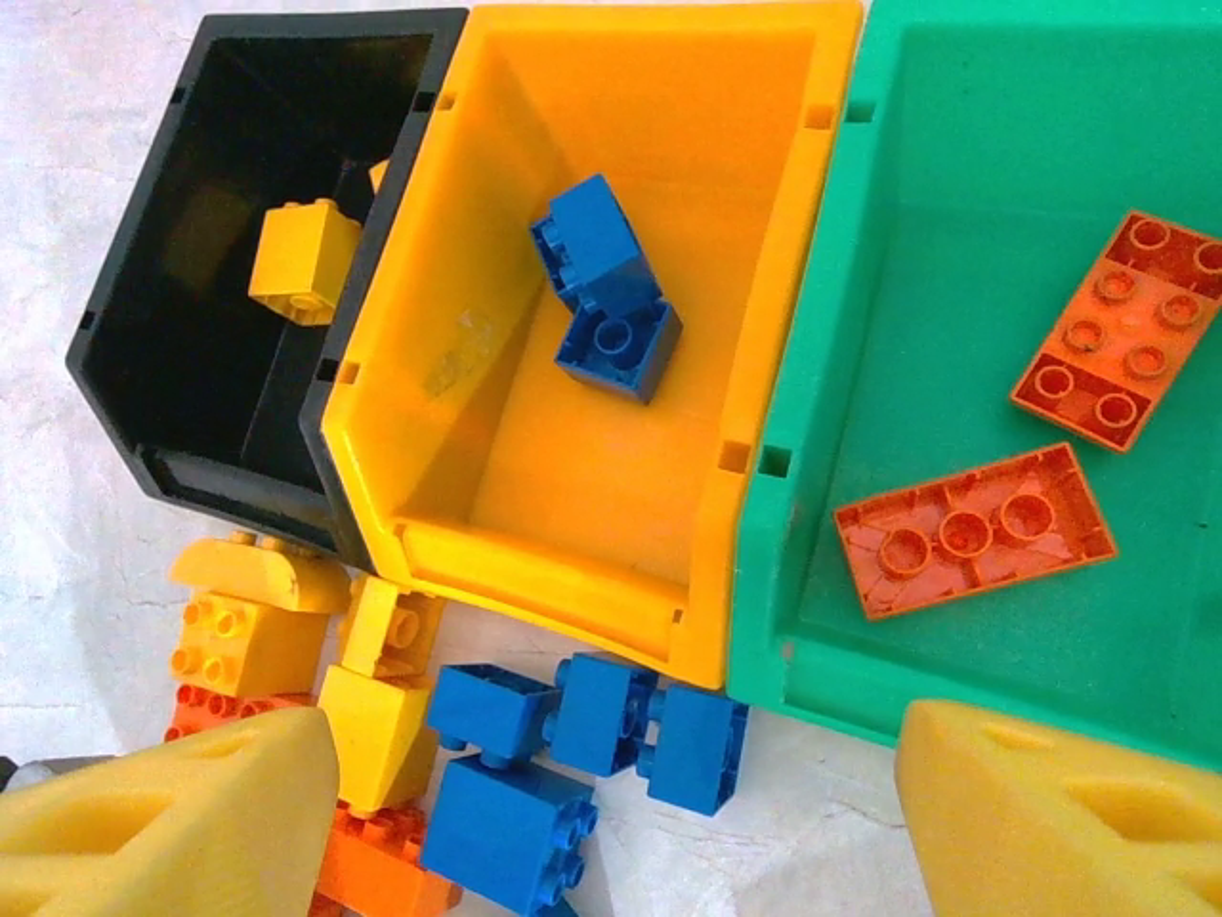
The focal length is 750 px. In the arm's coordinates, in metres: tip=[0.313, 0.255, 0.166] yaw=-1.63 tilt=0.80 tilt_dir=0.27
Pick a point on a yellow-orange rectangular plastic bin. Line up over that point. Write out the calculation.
Yellow-orange rectangular plastic bin: at (520, 491)
Going straight down, the gripper lands at: (751, 712)
Error right in the picture ≈ -0.084 m
Error up in the picture ≈ 0.075 m
Picture right, in the arm's axes = (cos(yaw), sin(yaw)) = (cos(-1.63), sin(-1.63)) = (-0.059, -0.998)
Picture up, in the arm's axes = (-sin(yaw), cos(yaw)) = (0.998, -0.059)
Move = error right * picture right + error up * picture up = -0.084 * (-0.059, -0.998) + 0.075 * (0.998, -0.059) = (0.080, 0.079) m
Goal = tip + move = (0.313, 0.255) + (0.080, 0.079) = (0.393, 0.334) m
Distance to move = sqrt(0.080^2 + 0.079^2) = 0.112 m
Lined up to begin with (within 0.02 m)? 0.112 >= 0.02, so no
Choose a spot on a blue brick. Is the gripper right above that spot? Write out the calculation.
Blue brick: at (506, 830)
Going straight down, the gripper lands at: (751, 712)
Error right in the picture ≈ -0.074 m
Error up in the picture ≈ -0.033 m
Picture right, in the arm's axes = (cos(yaw), sin(yaw)) = (cos(-1.63), sin(-1.63)) = (-0.059, -0.998)
Picture up, in the arm's axes = (-sin(yaw), cos(yaw)) = (0.998, -0.059)
Move = error right * picture right + error up * picture up = -0.074 * (-0.059, -0.998) + (-0.033) * (0.998, -0.059) = (-0.029, 0.076) m
Goal = tip + move = (0.313, 0.255) + (-0.029, 0.076) = (0.284, 0.331) m
Distance to move = sqrt((-0.029)^2 + 0.076^2) = 0.081 m
Lined up (within 0.02 m)? 0.081 >= 0.02, so no
